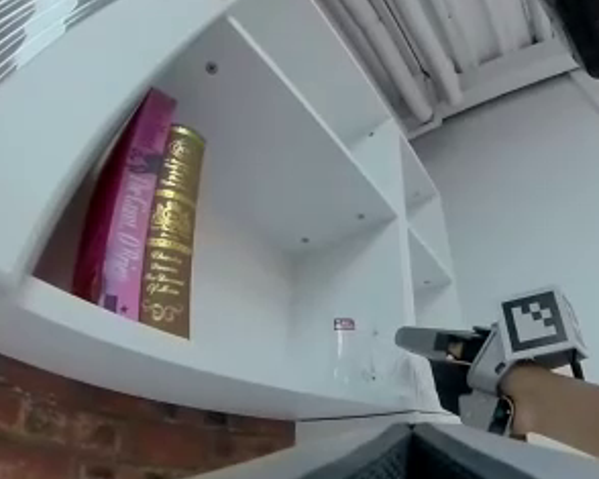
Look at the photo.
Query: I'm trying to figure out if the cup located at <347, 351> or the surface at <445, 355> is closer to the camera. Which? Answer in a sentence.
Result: The closer one is the surface at <445, 355>.
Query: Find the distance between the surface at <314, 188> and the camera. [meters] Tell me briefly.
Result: About 0.501 meters from the camera.
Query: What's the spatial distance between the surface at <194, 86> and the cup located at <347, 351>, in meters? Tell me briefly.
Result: Roughly 0.421 meters in a straight line.
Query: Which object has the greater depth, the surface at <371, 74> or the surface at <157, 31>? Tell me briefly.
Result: the surface at <371, 74>
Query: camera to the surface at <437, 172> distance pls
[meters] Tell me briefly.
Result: 1.382 meters or so.
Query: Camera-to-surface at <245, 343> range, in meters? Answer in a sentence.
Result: It's about 0.495 meters away.
